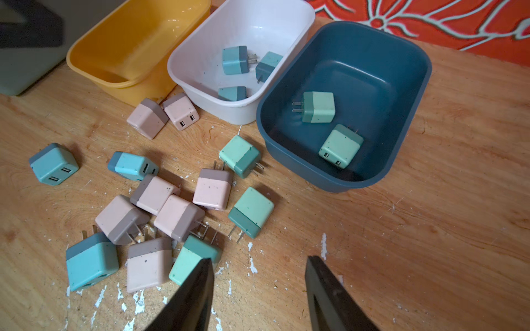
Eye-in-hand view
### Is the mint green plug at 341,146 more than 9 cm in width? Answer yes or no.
No.

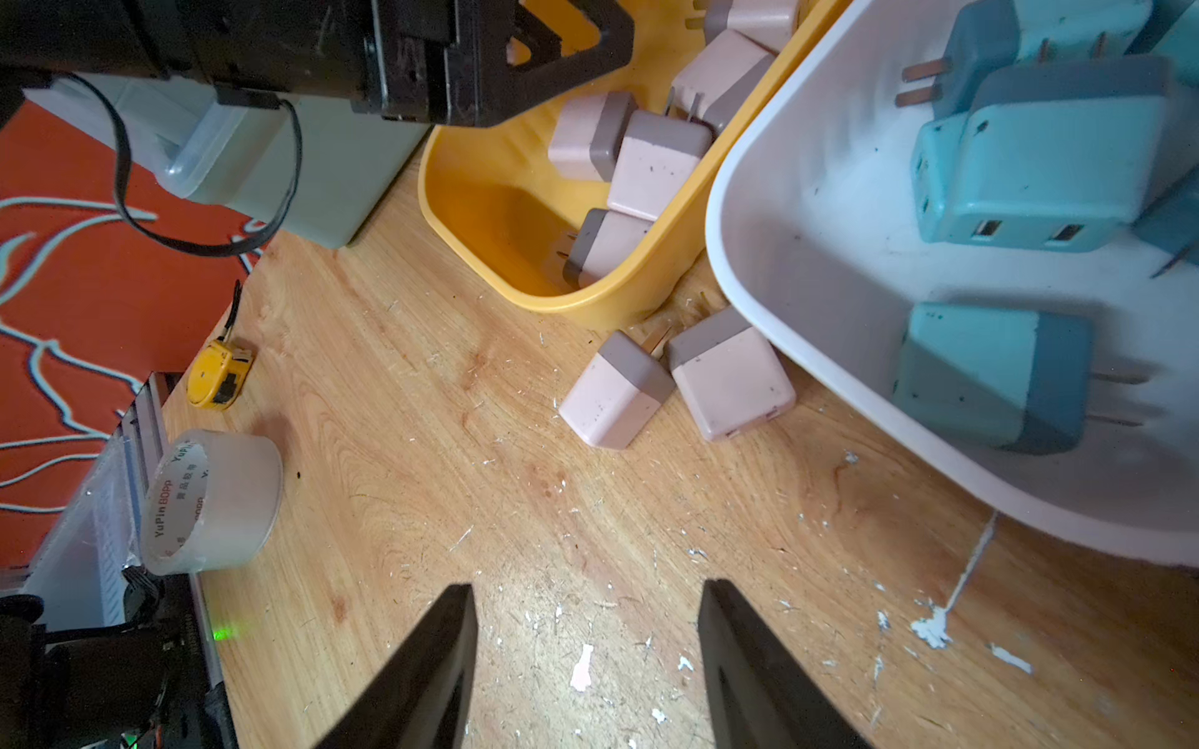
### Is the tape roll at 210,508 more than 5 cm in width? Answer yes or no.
Yes.

